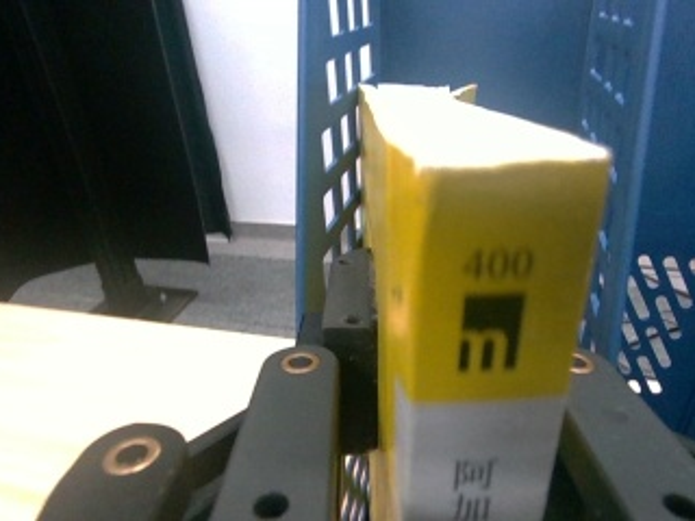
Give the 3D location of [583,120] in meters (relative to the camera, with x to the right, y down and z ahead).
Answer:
(0.090, -0.054, 0.176)

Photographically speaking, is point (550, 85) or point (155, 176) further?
point (155, 176)

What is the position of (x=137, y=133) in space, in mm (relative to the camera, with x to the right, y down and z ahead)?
(-573, -349, 1316)

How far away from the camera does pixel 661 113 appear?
0.595 ft

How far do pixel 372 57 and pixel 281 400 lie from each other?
6.17 inches

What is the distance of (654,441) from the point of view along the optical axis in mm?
56

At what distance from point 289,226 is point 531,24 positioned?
1.815 meters

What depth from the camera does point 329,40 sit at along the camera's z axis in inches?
5.45

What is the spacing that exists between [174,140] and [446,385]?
1378 mm

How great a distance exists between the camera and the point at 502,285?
0.044m

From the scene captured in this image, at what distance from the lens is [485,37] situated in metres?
0.187

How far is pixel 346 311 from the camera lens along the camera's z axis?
0.084m

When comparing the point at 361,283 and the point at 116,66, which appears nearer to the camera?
the point at 361,283

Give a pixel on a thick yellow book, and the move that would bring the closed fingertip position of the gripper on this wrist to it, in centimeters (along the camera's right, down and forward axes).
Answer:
(474, 305), offset (-0.2, -0.2, -6.8)

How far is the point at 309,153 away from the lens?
13.2cm

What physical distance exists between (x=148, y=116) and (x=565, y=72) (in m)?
1.297

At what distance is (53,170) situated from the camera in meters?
1.415

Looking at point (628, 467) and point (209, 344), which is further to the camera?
point (209, 344)
